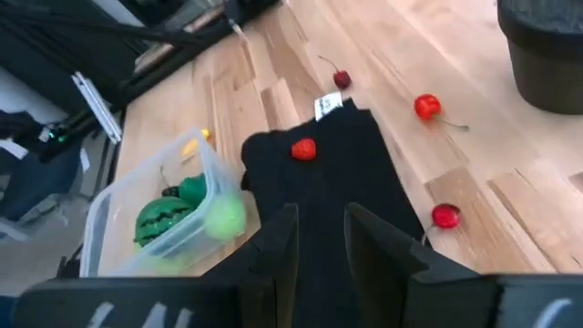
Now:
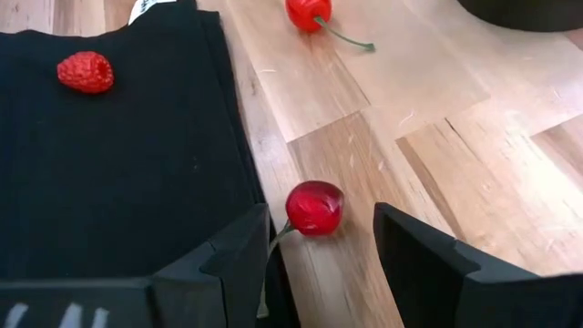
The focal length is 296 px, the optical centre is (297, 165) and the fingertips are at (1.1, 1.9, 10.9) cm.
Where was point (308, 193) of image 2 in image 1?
[442, 209]
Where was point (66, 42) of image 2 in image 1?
[291, 134]
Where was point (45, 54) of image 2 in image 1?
[283, 142]
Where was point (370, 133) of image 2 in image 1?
[470, 177]
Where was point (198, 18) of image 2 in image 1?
[359, 115]
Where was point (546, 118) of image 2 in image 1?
[577, 167]
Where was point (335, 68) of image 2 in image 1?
[446, 141]
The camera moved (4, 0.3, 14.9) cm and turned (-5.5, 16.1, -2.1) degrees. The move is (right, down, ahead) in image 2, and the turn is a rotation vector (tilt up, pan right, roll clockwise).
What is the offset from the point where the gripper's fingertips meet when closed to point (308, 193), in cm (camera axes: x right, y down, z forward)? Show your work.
Same point in image 1: (442, 209)
Lens distortion: small
Without the rotation = (442, 209) rotated by (5.5, -16.1, 2.1) degrees = (347, 181)
Disparity in x = 347 − 308 = 39 px
Pixels from centre = 347 − 297 = 50 px
Depth = (focal length × move right − pixels from centre × move ahead) ÷ disparity = (296 × 4 − 50 × 14.9) ÷ 39 = (1184 − 745) ÷ 39 = 439 ÷ 39 = 11.3 cm
Right of the camera = (x − centre x) × depth ÷ focal length = (308 − 297) × 11.3 ÷ 296 = 0.4 cm
Down from the camera = (y − centre y) × depth ÷ focal length = (193 − 165) × 11.3 ÷ 296 = 1.1 cm
From the fingertips = (right, down, depth) − fingertips = (0.4, 1.1, 11.3) − (1.1, 1.9, 10.9) = (-0.7, -0.8, 0.4) cm
Would closing now pinch that exact spot? maybe
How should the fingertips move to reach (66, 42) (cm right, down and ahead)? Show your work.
Same point in image 1: (291, 134)
Lens distortion: small
Without the rotation = (291, 134) rotated by (5.5, -16.1, 2.1) degrees = (206, 101)
Disparity in x = 206 − 66 = 140 px
Pixels from centre = 206 − 297 = -91 px
Depth = (focal length × move right − pixels from centre × move ahead) ÷ disparity = (296 × 4 − (-91) × 14.9) ÷ 140 = (1184 − (-1355.9)) ÷ 140 = 2539.9 ÷ 140 = 18.1 cm
Right of the camera ≈ -14.4 cm
Down from the camera ≈ -7.6 cm
From the fingertips = (right, down, depth) − fingertips = (-14.4, -7.6, 18.1) − (1.1, 1.9, 10.9) = (-15.5, -9.5, 7.2) cm
Would closing now pinch that exact spot? no
